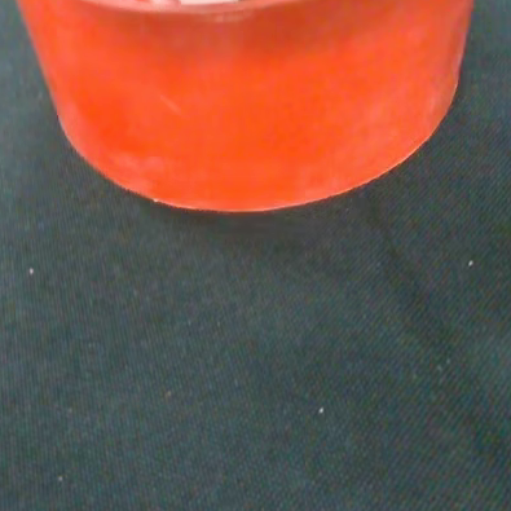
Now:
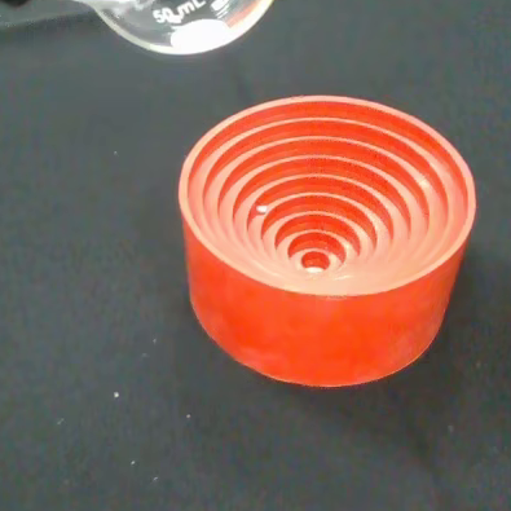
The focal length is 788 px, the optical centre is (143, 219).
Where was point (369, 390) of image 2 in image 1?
[327, 210]
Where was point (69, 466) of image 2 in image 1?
out of view
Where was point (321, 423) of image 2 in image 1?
[244, 267]
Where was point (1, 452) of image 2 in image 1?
out of view
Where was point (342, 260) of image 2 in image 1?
hidden
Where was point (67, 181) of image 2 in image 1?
out of view
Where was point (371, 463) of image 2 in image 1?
[325, 325]
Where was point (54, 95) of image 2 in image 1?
out of view
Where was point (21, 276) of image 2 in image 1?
out of view
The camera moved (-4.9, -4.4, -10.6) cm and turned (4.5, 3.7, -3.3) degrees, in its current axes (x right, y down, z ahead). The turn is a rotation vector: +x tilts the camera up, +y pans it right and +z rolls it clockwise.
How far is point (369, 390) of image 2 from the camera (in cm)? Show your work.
Same point in image 1: (327, 210)
Lens distortion: small
With the camera's turn undone = (327, 210) rotated by (-4.5, -3.7, 3.3) degrees = (273, 281)
Shift in y = 281 - 390 = -109 px
Pixels from centre = 281 - 219 = 62 px
Depth = (focal length * move down - pixels from centre * move ahead) / shift = (788 * (-4.4) - 62 * (-10.6)) / (-109) = (-3467.2 - (-657.2)) / (-109) = -2810 / (-109) = 25.8 cm
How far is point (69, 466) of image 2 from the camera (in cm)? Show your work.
Same point in image 1: out of view, so can't triangulate
Depth ≈ 25.5 cm
